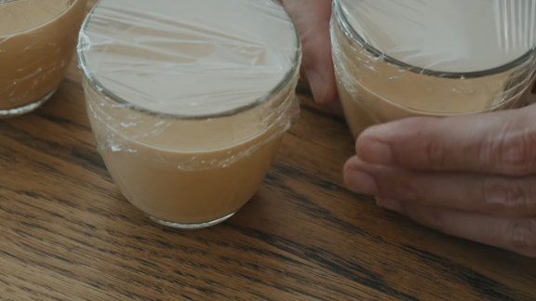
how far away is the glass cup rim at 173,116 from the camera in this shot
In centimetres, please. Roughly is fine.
It's 55 cm away.
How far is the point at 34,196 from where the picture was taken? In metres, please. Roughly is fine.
About 0.62 m.
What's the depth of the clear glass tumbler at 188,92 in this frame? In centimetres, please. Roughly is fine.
Looks like 57 cm.
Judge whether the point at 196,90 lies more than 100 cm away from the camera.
nope
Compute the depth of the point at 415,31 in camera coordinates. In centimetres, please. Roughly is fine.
The point at 415,31 sits about 60 cm away.
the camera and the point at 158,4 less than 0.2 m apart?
nope
